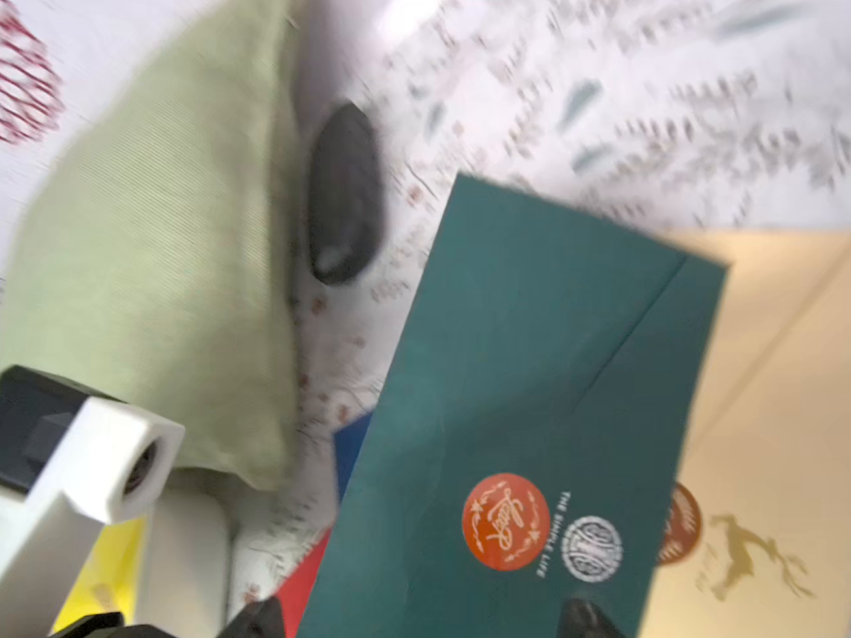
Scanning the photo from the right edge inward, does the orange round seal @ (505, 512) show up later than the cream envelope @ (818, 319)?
yes
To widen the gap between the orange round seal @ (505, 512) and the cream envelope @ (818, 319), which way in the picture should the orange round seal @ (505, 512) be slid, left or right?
left
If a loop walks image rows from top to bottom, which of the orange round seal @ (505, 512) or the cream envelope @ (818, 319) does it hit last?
the orange round seal
